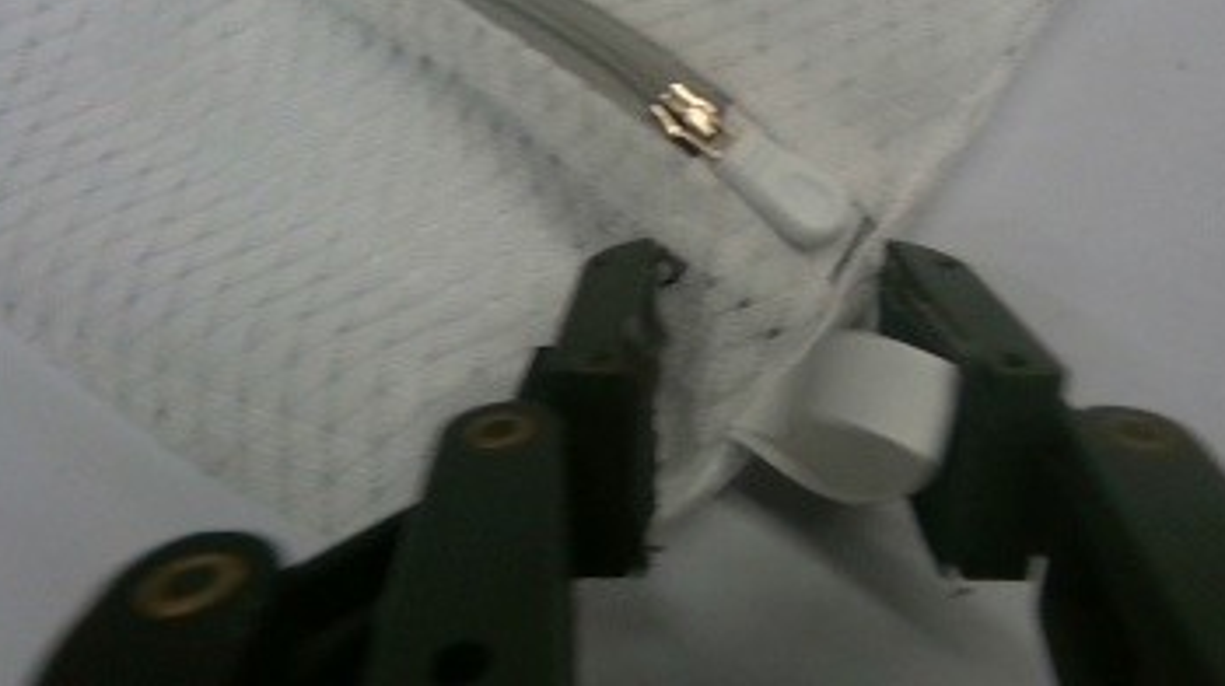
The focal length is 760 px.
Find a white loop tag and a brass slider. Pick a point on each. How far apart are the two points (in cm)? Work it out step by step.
White loop tag: at (862, 414), depth ≈ 7.7 cm
Brass slider: at (691, 117), depth ≈ 10.0 cm
Gap across the image ≈ 3.9 cm
Depth gap = 10.0 - 7.7 = 2.3 cm
Distance = √(gap across the image² + depth gap²) = √(3.9² + 2.3²) = 4.5 cm
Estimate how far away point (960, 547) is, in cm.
7.6
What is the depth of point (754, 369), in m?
0.09
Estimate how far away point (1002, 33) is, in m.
0.13
